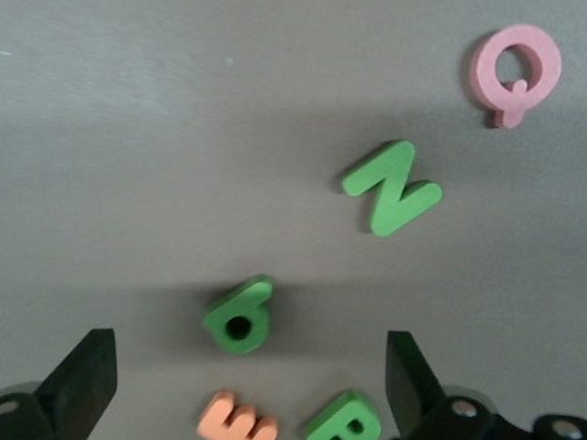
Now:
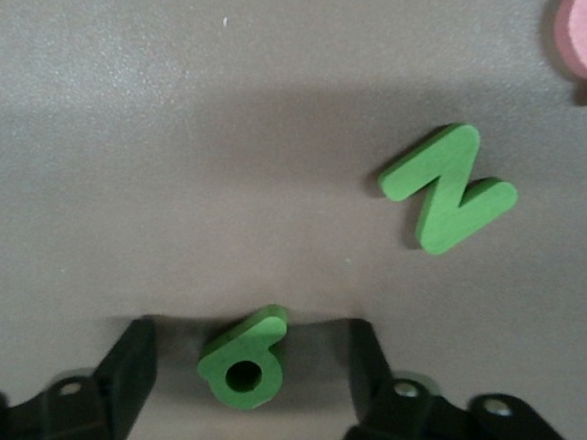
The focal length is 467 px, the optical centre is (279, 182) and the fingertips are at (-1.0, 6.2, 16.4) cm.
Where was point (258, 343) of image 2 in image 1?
[250, 302]
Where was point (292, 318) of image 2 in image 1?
[276, 284]
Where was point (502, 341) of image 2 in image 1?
[434, 303]
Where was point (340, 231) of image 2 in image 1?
[312, 219]
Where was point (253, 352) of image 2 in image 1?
[246, 309]
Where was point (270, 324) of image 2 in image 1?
[259, 288]
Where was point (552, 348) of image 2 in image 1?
[471, 309]
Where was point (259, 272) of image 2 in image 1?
[251, 249]
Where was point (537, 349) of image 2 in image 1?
[460, 310]
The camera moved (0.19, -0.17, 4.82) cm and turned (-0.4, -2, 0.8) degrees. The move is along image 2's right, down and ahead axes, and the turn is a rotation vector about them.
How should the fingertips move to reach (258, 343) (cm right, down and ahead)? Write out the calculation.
Same point in image 1: (250, 302)
Lens distortion: small
With the camera's turn undone = (250, 302) rotated by (0.4, 2, -0.8) degrees = (268, 299)
Shift in y = 299 - 343 = -44 px
Pixels from centre = 299 - 182 = 117 px
Depth = (focal length * move down - pixels from centre * move ahead) / shift = (467 * (-0.17) - 117 * 4.82) / (-44) = (-79.39 - 563.94) / (-44) = -643.33 / (-44) = 14.6 cm
Right of the camera = (x - centre x) * depth / focal length = (258 - 279) * 14.6 / 467 = -0.7 cm
Down from the camera = (y - centre y) * depth / focal length = (343 - 182) * 14.6 / 467 = 5.0 cm
From the fingertips = (right, down, depth) - fingertips = (-0.7, 5.0, 14.6) - (-1.0, 6.2, 16.4) = (0.3, -1.2, -1.8) cm
Would the fingertips close on that exact spot? maybe
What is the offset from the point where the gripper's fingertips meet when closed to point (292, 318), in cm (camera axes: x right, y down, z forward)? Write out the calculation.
Same point in image 1: (276, 284)
Lens distortion: small
With the camera's turn undone = (276, 284) rotated by (0.4, 2, -0.8) degrees = (294, 281)
Shift in y = 281 - 318 = -37 px
Pixels from centre = 281 - 182 = 99 px
Depth = (focal length * move down - pixels from centre * move ahead) / shift = (467 * (-0.17) - 99 * 4.82) / (-37) = (-79.39 - 477.18) / (-37) = -556.57 / (-37) = 15.0 cm
Right of the camera = (x - centre x) * depth / focal length = (292 - 279) * 15.0 / 467 = 0.4 cm
Down from the camera = (y - centre y) * depth / focal length = (318 - 182) * 15.0 / 467 = 4.4 cm
From the fingertips = (right, down, depth) - fingertips = (0.4, 4.4, 15.0) - (-1.0, 6.2, 16.4) = (1.4, -1.8, -1.4) cm
Would the fingertips close on that exact spot? no
